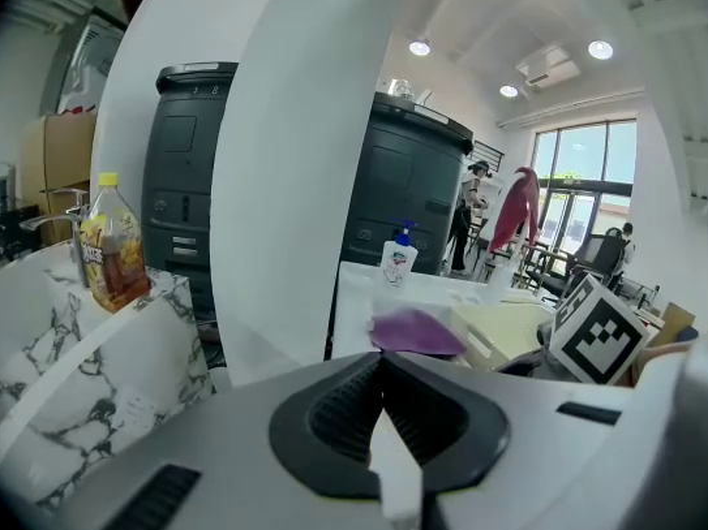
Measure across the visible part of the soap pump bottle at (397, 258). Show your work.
Physical size ≈ 15.3 cm
Opposite edges: (388, 288), (410, 222)
Size in pixels = √((410 - 388)² + (288 - 222)²) = 70 px
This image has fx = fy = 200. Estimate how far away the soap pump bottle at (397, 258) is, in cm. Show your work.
Distance from the camera = focal length × physical size / size in pixels = 200 × 15.3 / 70 = 43.7 cm
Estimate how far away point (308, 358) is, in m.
0.34
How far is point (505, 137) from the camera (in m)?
5.23
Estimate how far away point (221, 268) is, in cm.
26.7
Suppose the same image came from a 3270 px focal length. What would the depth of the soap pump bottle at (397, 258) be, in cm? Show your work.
Distance from the camera = focal length × physical size / size in pixels = 3270 × 15.3 / 70 = 714.7 cm
